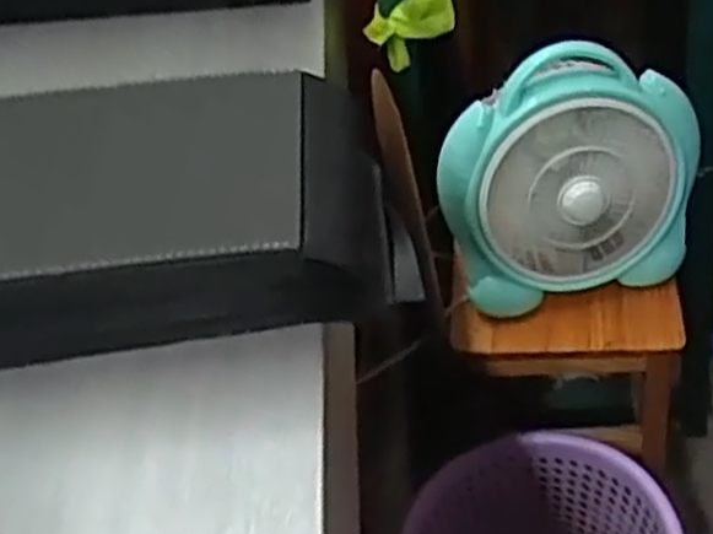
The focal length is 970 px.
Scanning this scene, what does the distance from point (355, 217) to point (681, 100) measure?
41.9 centimetres

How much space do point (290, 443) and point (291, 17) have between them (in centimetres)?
40.7

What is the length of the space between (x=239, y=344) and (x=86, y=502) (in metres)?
0.109

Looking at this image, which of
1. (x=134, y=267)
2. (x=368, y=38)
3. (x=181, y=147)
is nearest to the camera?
(x=134, y=267)

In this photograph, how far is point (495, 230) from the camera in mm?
907

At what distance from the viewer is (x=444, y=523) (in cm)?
100.2

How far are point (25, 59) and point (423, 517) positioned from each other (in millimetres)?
538

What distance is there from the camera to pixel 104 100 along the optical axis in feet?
1.865

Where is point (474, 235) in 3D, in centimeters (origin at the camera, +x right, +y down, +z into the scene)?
(10.6, -2.9, 86.4)

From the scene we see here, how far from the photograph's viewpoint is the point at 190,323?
524mm

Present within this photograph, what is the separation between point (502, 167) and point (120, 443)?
0.461 m

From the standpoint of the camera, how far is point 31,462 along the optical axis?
0.494 metres

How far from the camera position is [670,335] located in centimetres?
87.3

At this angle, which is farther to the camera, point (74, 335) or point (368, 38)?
point (368, 38)

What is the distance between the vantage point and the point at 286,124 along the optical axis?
54.3 cm

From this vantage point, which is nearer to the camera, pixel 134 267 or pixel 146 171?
pixel 134 267

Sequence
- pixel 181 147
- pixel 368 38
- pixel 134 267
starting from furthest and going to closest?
pixel 368 38
pixel 181 147
pixel 134 267

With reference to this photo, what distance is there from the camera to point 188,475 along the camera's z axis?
1.586ft

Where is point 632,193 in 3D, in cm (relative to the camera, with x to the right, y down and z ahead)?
(24.5, -6.6, 83.7)

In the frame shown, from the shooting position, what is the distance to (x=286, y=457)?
48.0 cm

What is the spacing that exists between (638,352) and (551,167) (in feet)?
0.641

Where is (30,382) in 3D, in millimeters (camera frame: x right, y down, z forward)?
(-160, 59, 531)
